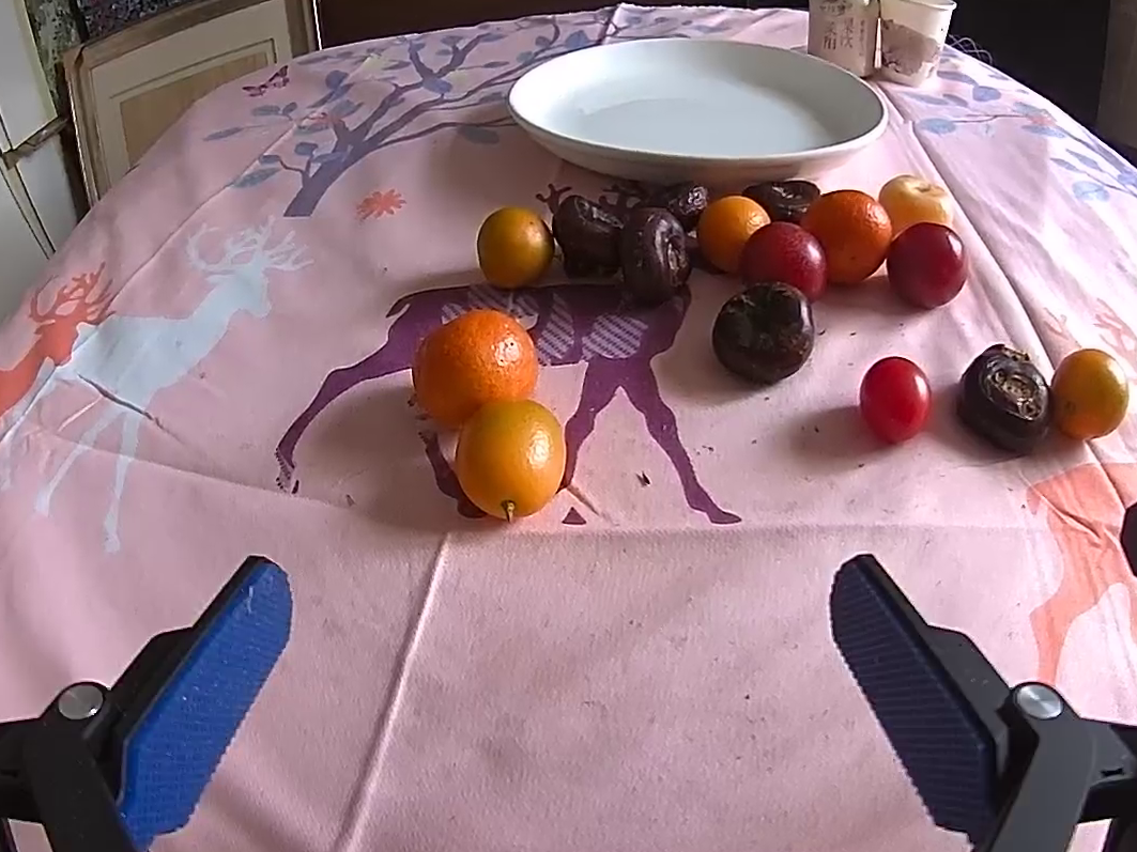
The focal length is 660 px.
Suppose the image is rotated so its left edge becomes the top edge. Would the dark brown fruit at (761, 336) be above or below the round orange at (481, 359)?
Below
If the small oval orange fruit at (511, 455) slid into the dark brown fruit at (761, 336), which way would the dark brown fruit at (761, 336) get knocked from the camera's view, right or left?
Right
